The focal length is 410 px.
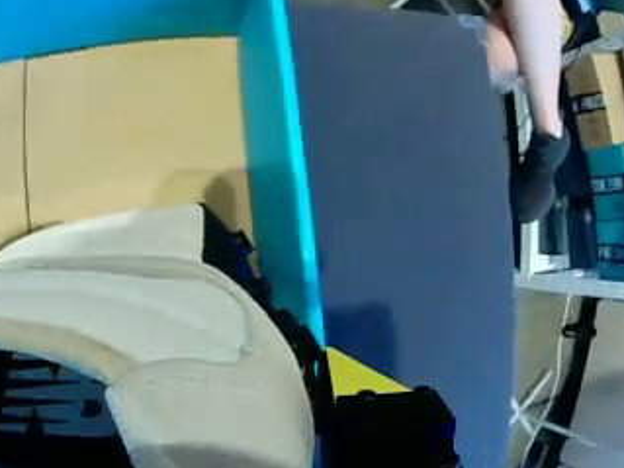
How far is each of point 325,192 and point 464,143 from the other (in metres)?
0.186

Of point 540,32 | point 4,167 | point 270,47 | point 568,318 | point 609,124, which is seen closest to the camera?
point 270,47

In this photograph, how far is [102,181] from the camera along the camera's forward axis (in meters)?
0.328

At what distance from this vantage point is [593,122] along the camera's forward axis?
101.6cm

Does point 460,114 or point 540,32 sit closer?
point 460,114

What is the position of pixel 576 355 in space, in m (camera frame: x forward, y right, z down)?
(1.577, 1.226, 0.587)

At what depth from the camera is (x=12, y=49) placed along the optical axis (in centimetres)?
27.2

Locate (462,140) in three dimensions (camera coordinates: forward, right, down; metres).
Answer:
(0.455, 0.179, -0.108)

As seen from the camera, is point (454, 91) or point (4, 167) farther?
point (454, 91)

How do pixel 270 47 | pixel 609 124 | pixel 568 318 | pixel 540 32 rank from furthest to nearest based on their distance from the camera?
pixel 568 318, pixel 609 124, pixel 540 32, pixel 270 47

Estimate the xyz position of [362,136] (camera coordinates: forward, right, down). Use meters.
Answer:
(0.417, 0.053, -0.101)

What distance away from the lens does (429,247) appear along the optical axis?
1.446 ft

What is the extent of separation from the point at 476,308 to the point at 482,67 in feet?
0.989

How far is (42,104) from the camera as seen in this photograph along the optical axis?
30.4cm

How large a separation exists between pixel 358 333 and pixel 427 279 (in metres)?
0.097

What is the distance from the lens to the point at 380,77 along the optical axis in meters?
0.422

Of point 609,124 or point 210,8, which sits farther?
point 609,124

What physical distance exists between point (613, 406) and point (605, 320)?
392mm

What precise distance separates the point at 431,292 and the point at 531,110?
0.579m

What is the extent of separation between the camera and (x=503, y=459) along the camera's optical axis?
0.500 meters

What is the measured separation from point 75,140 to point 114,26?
10.7 cm

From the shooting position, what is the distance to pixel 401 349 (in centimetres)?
43.2

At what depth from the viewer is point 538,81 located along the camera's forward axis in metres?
0.716
